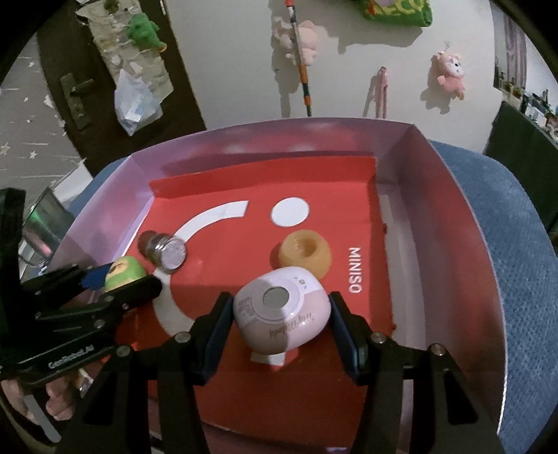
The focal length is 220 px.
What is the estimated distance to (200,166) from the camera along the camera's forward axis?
21.1cm

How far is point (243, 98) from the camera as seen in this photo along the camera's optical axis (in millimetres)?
1016

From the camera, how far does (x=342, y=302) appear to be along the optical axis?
104mm

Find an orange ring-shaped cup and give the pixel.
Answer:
(305,253)

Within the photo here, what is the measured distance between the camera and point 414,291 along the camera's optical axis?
0.389 feet

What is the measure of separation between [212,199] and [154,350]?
0.171 m

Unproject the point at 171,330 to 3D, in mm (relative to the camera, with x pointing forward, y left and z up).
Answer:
(135, 80, -65)

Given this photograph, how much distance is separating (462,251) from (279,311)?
9.6cm

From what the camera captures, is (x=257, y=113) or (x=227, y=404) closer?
(x=227, y=404)

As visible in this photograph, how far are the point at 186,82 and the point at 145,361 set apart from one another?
4.583 feet

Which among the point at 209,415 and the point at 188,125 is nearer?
the point at 209,415

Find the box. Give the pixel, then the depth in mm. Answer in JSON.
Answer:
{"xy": [450, 224], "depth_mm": 88}

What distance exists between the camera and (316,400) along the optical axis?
0.093 meters

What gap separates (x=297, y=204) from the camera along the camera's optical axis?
185 mm

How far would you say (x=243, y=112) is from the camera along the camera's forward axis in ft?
3.582

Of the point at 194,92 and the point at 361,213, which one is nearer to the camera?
the point at 361,213

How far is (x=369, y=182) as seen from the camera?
0.177 m

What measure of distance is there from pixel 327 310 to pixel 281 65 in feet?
3.840

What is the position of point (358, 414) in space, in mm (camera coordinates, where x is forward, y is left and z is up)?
(82, -43, -94)
